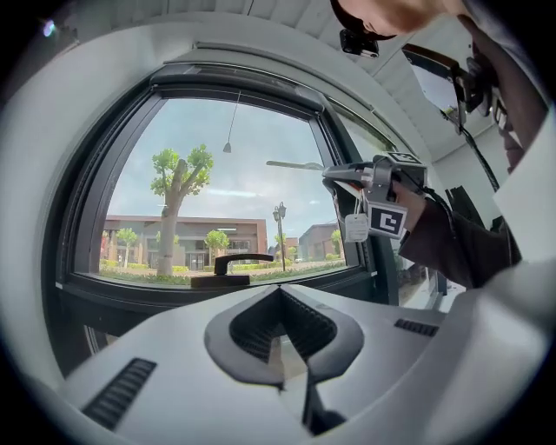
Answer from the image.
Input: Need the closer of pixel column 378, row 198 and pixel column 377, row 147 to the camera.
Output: pixel column 378, row 198
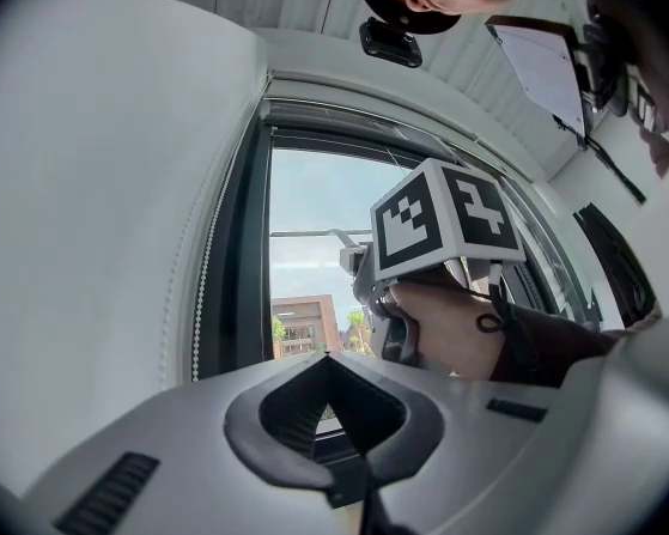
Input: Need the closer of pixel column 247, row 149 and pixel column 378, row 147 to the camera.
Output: pixel column 247, row 149
